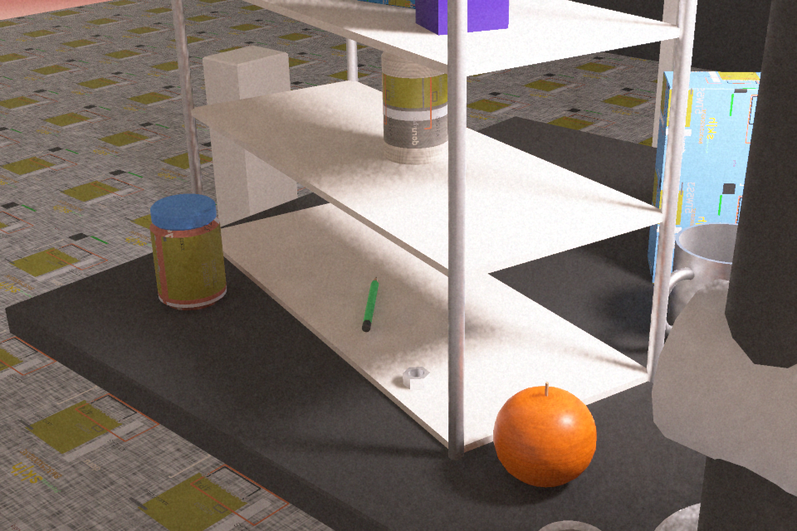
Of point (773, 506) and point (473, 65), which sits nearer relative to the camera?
point (773, 506)

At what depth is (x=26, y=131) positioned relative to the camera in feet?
11.729

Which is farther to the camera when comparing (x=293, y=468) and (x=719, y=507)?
(x=293, y=468)

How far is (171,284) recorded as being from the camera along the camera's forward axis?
0.972m

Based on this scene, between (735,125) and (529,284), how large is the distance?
0.243 metres

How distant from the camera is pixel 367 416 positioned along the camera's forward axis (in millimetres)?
815

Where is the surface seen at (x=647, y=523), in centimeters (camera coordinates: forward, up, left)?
(69.0, -17.1, -16.5)

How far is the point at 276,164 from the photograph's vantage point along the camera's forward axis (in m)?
0.923

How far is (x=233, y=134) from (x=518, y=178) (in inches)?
11.53

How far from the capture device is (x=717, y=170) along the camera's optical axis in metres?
0.962

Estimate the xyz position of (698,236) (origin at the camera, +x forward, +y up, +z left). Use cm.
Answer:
(92.2, 2.6, -26.6)

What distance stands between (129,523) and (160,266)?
811 mm

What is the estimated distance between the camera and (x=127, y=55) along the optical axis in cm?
458.5

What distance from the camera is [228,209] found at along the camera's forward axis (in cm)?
247.8

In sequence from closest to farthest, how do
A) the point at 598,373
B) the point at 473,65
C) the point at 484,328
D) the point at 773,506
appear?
the point at 773,506
the point at 473,65
the point at 598,373
the point at 484,328

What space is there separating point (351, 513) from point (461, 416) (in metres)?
0.104

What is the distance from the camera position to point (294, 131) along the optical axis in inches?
39.51
